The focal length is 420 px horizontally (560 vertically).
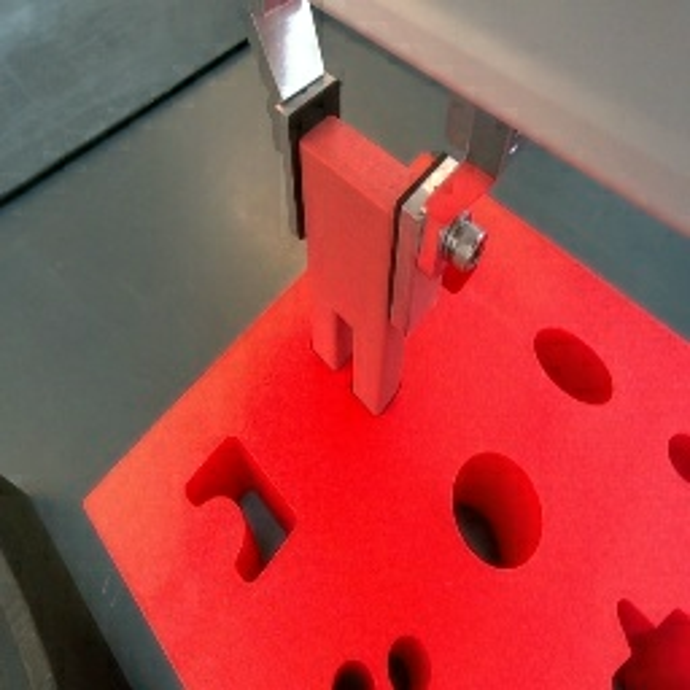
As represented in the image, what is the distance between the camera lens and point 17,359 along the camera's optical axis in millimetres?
248

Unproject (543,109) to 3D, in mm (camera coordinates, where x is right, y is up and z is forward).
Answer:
(35, 30, 71)

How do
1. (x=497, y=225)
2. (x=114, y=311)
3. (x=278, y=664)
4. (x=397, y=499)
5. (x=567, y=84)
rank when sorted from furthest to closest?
(x=114, y=311) → (x=497, y=225) → (x=397, y=499) → (x=278, y=664) → (x=567, y=84)

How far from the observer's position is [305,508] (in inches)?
6.51

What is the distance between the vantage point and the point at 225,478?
0.19 m

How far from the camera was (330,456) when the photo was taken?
0.17m

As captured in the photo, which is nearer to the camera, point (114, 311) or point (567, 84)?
point (567, 84)

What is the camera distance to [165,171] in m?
0.32

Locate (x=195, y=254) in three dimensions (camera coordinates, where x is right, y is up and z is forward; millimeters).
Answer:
(-96, 46, 283)

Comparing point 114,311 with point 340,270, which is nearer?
point 340,270

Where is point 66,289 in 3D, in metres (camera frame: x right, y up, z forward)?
(-0.175, 0.027, 0.270)

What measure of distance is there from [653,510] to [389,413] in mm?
108

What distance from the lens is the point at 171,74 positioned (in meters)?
0.35

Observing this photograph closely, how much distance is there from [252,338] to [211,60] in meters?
0.27

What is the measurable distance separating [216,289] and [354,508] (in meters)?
0.15

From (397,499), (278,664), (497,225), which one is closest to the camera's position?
(278,664)

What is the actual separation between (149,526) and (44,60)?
0.973ft

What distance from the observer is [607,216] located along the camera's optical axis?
306mm

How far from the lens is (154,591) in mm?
151

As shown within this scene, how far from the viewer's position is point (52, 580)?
17.8cm

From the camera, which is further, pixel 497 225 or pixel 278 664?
pixel 497 225

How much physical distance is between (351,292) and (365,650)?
9.4 centimetres

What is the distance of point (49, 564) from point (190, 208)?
0.19 m
